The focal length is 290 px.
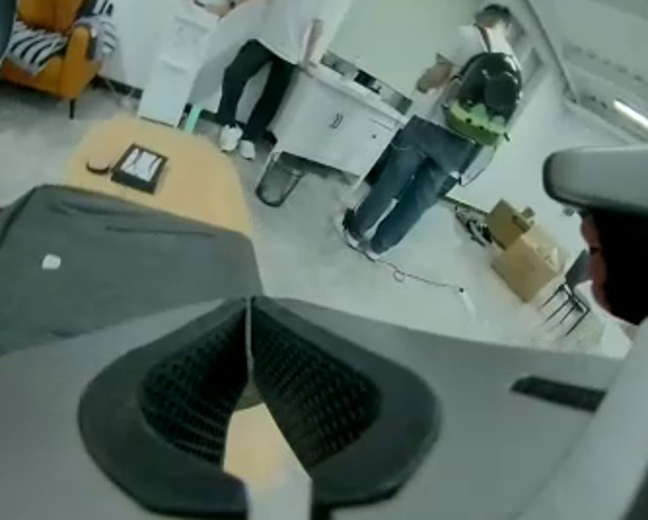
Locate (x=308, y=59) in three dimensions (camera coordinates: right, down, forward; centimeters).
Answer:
(-4.6, -133.2, 168.6)

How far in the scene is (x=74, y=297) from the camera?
0.880 feet

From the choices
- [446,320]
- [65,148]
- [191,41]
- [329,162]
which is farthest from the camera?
[329,162]

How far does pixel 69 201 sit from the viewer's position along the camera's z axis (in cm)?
31.4

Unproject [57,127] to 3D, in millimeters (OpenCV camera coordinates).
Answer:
(-1312, -580, 965)

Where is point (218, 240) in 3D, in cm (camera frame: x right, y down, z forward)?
(-16.7, -2.6, 45.8)

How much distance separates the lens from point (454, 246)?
2.966m

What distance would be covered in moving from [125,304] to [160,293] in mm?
47

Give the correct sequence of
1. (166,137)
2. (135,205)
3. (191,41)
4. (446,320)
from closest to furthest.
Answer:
1. (135,205)
2. (166,137)
3. (191,41)
4. (446,320)

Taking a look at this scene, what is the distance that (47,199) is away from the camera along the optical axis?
0.290m

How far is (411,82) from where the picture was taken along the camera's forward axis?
8.553 feet

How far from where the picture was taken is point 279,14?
1.394m

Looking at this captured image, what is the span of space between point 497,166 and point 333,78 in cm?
348.4

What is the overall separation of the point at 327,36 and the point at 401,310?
6.323 ft

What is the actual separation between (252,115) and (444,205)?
2.990 m

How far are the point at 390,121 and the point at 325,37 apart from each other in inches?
32.22

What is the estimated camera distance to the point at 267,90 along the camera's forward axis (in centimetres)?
174.6

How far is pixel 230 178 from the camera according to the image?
844mm

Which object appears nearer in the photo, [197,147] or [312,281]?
[197,147]

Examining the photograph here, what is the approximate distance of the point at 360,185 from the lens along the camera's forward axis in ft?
8.815

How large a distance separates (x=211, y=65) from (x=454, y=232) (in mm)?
2989

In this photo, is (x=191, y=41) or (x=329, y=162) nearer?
(x=191, y=41)

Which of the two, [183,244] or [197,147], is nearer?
[183,244]
